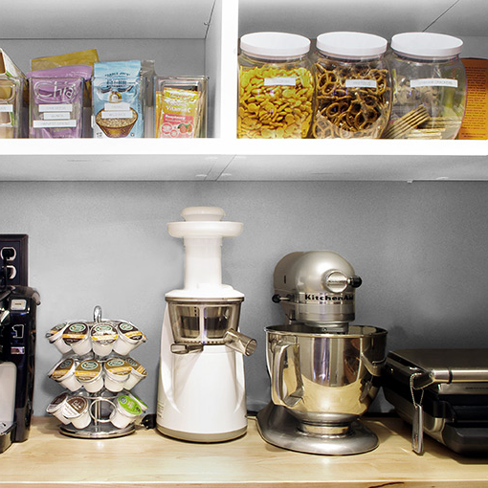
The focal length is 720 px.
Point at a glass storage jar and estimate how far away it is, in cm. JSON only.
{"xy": [274, 86], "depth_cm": 125.4}
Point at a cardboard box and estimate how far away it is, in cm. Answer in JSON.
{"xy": [476, 100], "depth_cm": 136.0}
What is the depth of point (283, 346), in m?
1.27
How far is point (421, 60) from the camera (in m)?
1.29
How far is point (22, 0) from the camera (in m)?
1.34
